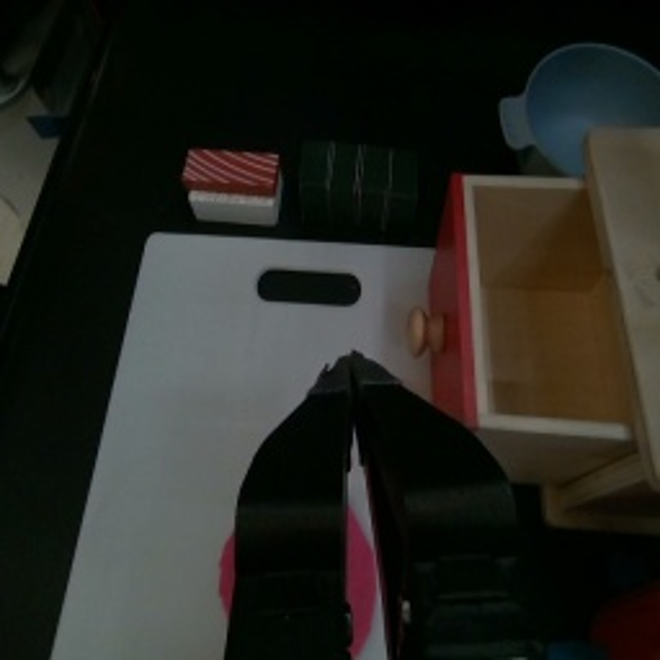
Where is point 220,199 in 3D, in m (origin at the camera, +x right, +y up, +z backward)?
(-0.093, 0.085, -0.348)

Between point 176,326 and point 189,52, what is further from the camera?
point 189,52

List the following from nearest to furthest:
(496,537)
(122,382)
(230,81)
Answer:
(496,537)
(122,382)
(230,81)

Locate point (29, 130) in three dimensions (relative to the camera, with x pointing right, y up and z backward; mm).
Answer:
(-311, 157, -417)

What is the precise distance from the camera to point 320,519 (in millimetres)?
71

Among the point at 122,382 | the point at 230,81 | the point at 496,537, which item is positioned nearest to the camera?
the point at 496,537

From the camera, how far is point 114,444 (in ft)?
0.959

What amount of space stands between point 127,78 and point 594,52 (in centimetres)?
46.8

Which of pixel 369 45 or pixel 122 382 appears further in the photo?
pixel 369 45

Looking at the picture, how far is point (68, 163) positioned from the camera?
396 mm

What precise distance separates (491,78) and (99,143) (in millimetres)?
405

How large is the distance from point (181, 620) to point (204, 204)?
24.0 centimetres

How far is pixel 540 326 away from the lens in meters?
0.310

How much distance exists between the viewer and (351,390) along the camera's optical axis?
120 millimetres

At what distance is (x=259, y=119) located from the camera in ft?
1.326

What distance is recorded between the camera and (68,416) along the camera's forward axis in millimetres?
304

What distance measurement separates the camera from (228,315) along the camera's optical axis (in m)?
0.323

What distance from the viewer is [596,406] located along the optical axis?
0.941ft

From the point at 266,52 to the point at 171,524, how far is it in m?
0.372

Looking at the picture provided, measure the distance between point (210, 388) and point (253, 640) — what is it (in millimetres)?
250

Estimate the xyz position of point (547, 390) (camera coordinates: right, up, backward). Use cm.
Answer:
(16.1, -3.3, -29.3)

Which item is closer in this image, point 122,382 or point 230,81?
point 122,382

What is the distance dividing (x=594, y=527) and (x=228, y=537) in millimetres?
238
